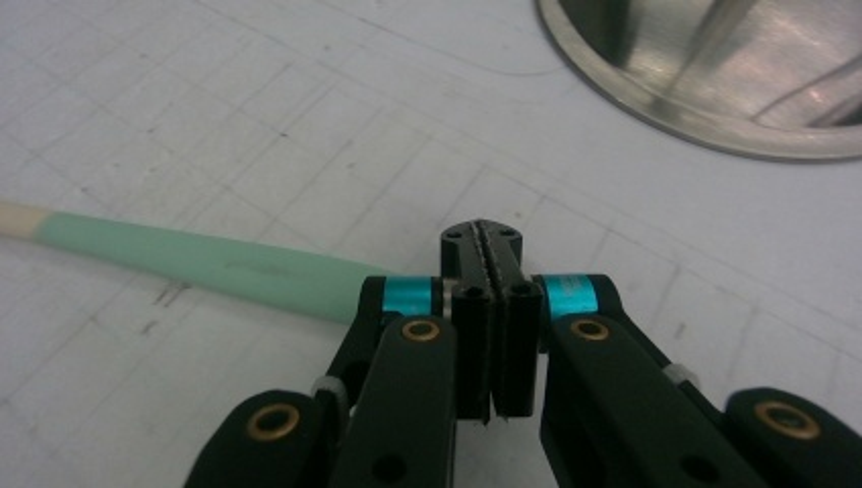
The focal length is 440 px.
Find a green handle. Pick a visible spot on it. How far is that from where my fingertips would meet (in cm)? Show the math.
Where the fingertips would meet: at (466, 269), depth ≈ 11.2 cm
Green handle: at (206, 257), depth ≈ 11.8 cm
Forward = object depth − fingertip depth = 11.8 − 11.2 = 0.6 cm
Right of the fingertips ≈ -6.9 cm
Down from the fingertips ≈ -0.3 cm
Total distance = √(forward² + right² + down²) = √(0.6² + (-6.9)² + (-0.3)²) = 6.9 cm
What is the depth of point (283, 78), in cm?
14.8
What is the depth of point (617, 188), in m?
0.13
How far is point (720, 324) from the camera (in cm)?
10.7
